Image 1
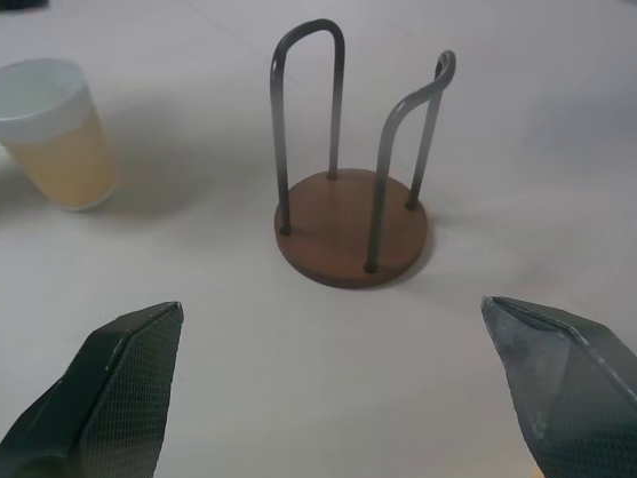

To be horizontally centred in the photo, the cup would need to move right.
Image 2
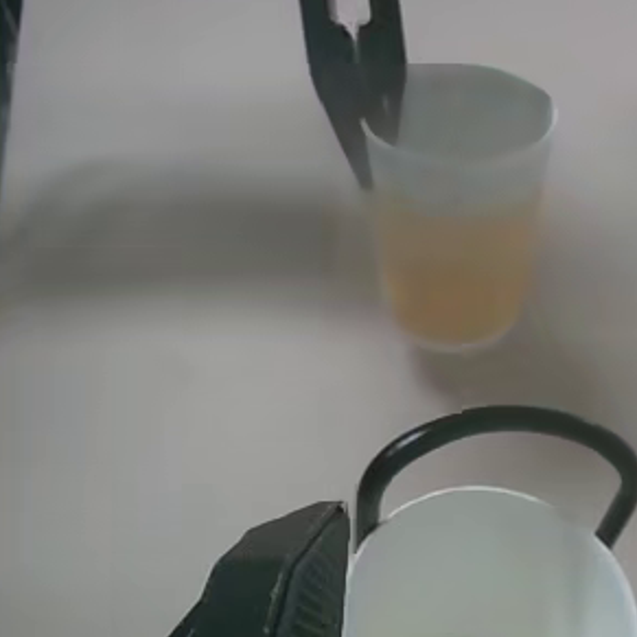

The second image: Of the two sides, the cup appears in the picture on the right.
